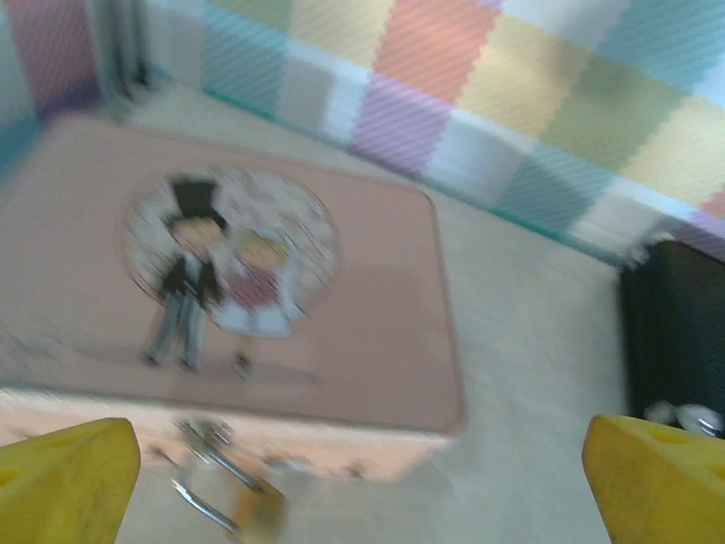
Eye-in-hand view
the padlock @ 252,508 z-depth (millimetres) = 220
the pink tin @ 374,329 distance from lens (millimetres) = 231
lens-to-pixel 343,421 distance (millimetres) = 197
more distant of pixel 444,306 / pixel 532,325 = pixel 532,325
